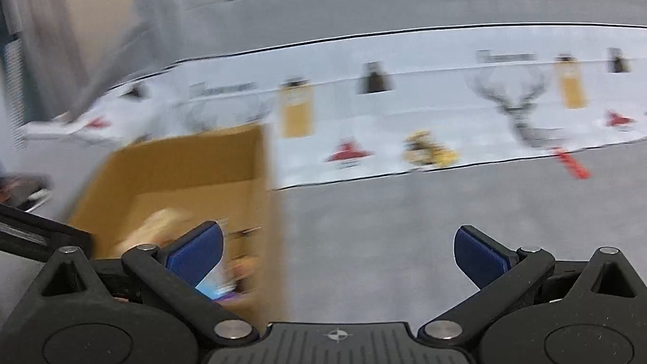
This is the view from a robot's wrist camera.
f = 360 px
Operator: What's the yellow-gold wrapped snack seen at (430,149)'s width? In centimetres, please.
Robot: approximately 8.8 centimeters
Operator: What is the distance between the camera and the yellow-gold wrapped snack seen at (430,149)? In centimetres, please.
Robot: approximately 66.3 centimeters
